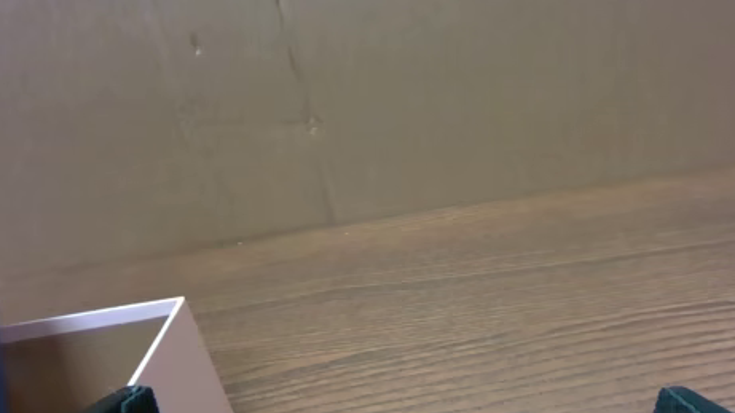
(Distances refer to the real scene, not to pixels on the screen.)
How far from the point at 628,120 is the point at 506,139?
14.2 cm

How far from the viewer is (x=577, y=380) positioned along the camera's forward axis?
0.335 metres

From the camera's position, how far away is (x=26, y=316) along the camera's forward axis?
0.591 m

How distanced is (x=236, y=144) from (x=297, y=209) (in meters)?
0.105

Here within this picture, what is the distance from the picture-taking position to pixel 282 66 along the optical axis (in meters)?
0.579

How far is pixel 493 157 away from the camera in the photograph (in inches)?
23.90

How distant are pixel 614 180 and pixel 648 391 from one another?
1.167ft

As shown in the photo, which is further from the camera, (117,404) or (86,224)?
(86,224)

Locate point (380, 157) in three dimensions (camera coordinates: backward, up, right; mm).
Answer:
(-615, 58, 16)

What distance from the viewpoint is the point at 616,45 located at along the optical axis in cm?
55.2

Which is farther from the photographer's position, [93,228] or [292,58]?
[93,228]

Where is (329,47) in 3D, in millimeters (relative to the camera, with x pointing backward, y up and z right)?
(-569, 172, -40)

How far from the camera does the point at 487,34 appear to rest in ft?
1.821

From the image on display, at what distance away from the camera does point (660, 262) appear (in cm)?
43.9

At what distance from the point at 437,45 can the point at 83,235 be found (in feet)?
1.625

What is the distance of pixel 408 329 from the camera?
427mm

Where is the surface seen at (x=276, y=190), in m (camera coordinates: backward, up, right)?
(-0.637, 0.019, -0.109)

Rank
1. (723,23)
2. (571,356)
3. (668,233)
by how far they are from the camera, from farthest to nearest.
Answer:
(723,23)
(668,233)
(571,356)

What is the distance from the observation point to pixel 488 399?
1.101 feet

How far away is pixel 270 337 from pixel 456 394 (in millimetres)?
183

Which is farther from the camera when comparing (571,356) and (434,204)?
(434,204)

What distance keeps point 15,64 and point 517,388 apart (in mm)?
615

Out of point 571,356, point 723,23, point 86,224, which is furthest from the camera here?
point 86,224
